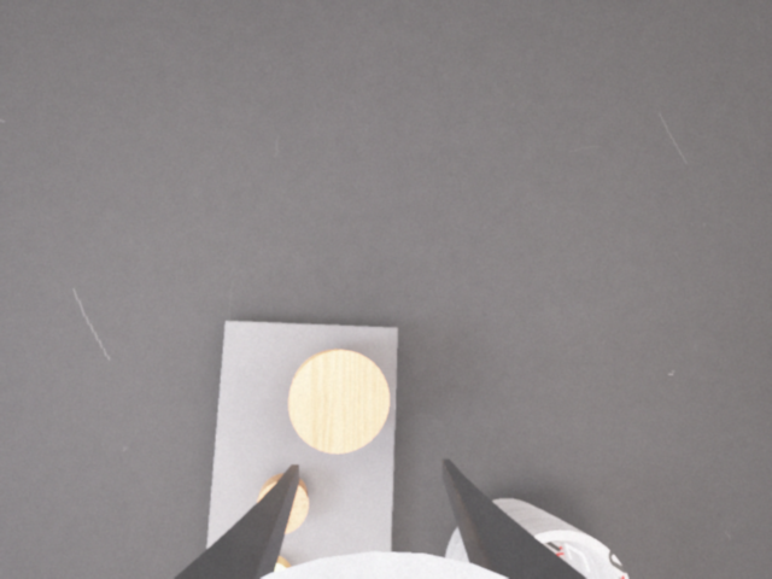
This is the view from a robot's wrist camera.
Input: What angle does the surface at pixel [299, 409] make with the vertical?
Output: 90 degrees
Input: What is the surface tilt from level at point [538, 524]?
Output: 87 degrees
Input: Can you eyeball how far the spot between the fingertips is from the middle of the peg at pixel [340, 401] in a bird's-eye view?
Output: 20 mm
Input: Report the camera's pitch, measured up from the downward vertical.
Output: 13 degrees
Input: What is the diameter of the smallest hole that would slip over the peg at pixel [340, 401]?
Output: 43 mm
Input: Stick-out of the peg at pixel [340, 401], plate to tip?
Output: 31 mm
